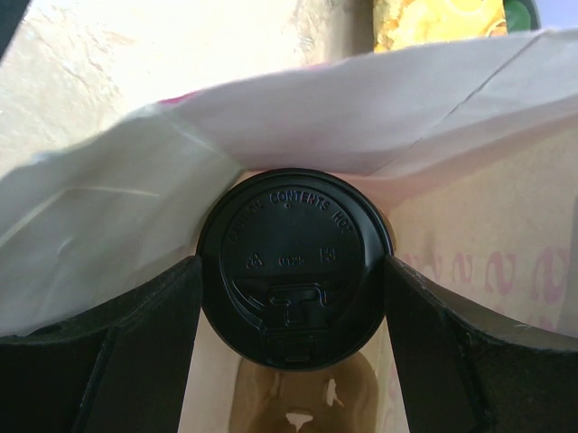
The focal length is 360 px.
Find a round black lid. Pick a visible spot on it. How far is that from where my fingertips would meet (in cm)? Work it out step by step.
Where the fingertips would meet: at (292, 264), depth ≈ 14.9 cm
Round black lid: at (293, 247), depth ≈ 14.2 cm
Ahead = object depth − fingertip depth = 14.2 − 14.9 = -0.7 cm
Right of the fingertips ≈ 0.1 cm
Down from the fingertips ≈ -0.8 cm
Distance = √(ahead² + right² + down²) = √((-0.7)² + 0.1² + (-0.8)²) = 1.1 cm
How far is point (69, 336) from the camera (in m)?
0.069
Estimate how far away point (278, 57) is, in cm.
30.7
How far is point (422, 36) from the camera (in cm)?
30.5
